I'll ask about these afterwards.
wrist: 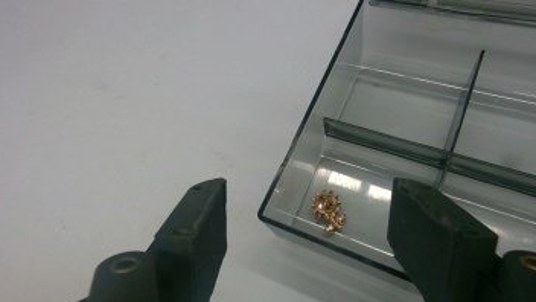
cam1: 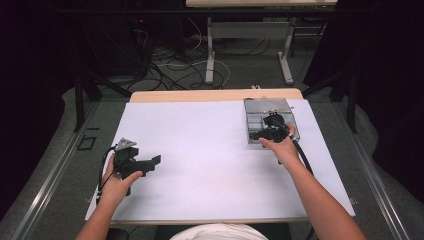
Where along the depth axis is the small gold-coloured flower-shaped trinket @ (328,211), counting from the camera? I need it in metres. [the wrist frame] 0.164 m
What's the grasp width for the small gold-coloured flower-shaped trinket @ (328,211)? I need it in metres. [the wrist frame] 0.012 m
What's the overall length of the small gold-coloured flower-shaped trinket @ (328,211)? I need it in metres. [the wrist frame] 0.019 m
